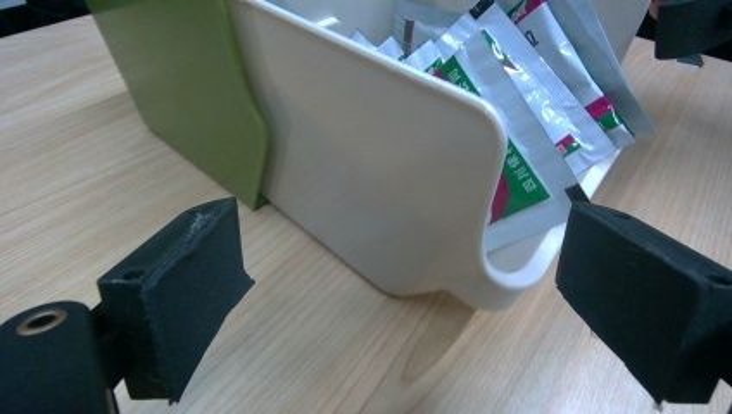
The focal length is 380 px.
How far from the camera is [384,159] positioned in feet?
0.399

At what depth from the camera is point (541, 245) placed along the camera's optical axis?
0.128 metres

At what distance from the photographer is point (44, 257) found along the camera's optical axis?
0.187 meters

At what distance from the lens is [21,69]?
0.311 m

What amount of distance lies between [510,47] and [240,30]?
110 mm

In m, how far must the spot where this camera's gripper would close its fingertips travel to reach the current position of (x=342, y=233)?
0.060

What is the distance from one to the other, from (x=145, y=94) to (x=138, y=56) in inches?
1.15

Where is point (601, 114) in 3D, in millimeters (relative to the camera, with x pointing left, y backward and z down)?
(-97, -154, -38)

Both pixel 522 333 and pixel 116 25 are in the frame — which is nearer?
pixel 522 333

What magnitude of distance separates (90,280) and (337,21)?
180mm

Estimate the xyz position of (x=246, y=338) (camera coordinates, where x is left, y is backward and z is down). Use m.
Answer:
(0.052, -0.161, 0.057)

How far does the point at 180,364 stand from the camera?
6.7 cm

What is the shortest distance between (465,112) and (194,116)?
5.88 inches

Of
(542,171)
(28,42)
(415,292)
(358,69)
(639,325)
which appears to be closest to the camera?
(639,325)

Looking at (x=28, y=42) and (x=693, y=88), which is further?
(x=28, y=42)

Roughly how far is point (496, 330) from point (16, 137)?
322mm

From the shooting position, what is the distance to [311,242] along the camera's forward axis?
0.197 metres

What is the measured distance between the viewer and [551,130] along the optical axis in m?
0.152

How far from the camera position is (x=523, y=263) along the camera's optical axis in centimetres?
12.4

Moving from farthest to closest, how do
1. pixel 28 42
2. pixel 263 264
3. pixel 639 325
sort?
pixel 28 42 > pixel 263 264 > pixel 639 325

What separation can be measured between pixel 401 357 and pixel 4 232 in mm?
216

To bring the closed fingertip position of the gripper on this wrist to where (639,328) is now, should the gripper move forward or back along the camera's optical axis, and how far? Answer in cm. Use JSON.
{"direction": "back", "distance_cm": 4.8}

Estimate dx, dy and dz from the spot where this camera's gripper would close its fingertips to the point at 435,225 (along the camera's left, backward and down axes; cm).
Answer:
(-1.3, -0.9, -0.2)

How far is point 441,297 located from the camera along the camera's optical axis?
17.6 cm

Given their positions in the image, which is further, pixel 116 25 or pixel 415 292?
pixel 116 25

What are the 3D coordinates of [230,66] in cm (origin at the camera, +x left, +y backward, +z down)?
(5.0, -13.7, -5.2)

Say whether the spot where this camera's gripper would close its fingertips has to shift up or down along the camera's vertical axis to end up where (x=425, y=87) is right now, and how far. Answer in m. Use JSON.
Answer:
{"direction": "up", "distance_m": 0.038}
